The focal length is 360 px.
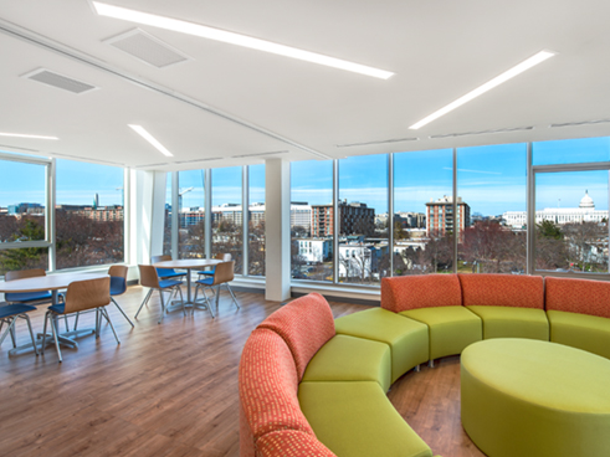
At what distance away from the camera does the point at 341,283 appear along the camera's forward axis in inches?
240

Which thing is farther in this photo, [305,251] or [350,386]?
[305,251]

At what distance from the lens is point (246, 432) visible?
1.35 m

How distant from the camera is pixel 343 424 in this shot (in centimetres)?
162

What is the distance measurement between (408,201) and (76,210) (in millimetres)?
6047

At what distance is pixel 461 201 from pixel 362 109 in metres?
2.62

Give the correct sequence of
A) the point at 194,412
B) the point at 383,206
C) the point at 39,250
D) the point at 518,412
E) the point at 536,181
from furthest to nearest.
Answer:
1. the point at 39,250
2. the point at 383,206
3. the point at 536,181
4. the point at 194,412
5. the point at 518,412

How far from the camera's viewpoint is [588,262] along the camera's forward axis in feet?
14.0

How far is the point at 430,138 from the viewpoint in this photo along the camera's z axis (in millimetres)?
4216

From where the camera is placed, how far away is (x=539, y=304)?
3.40 meters

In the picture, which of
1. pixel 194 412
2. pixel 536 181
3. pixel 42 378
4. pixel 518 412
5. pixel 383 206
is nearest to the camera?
pixel 518 412

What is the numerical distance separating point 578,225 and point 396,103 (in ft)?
10.7

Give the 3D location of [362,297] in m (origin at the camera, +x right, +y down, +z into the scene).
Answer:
(1.00, 1.11, 5.67)

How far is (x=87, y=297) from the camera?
13.4 feet

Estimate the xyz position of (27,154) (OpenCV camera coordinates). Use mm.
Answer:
(-4335, -1182, 6454)

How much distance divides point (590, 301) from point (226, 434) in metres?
3.44

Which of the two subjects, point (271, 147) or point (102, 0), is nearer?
point (102, 0)

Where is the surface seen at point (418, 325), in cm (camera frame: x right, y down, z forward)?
(105, 87, 308)

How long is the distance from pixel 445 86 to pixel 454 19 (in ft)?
2.88

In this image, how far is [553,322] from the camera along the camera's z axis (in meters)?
3.01

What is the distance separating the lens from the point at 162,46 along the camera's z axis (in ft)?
7.50

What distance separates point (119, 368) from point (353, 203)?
3931 mm

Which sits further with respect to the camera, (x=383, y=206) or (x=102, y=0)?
(x=383, y=206)
